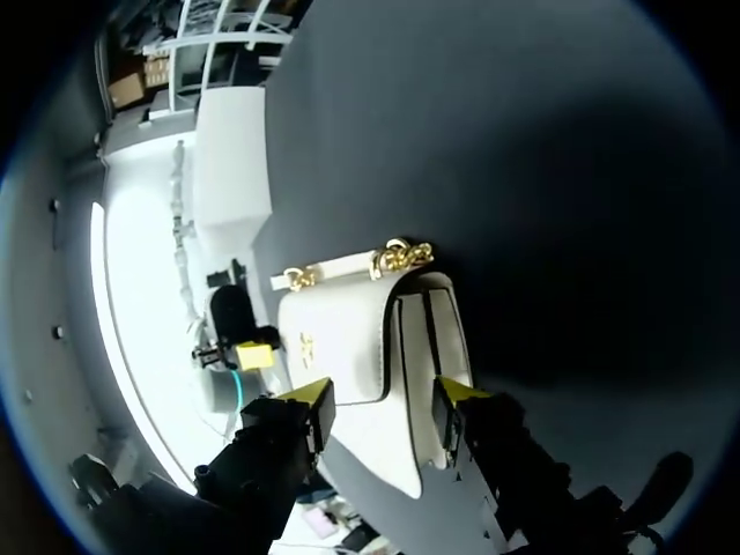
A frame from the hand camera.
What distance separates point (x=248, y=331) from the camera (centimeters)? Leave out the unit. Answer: 31.0
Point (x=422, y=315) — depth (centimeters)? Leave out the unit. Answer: 12.1
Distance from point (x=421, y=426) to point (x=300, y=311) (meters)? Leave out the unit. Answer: 0.129
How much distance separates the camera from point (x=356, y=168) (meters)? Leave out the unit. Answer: 0.179
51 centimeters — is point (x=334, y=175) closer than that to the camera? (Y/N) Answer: Y.
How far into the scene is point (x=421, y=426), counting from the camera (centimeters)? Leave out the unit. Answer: 11.3
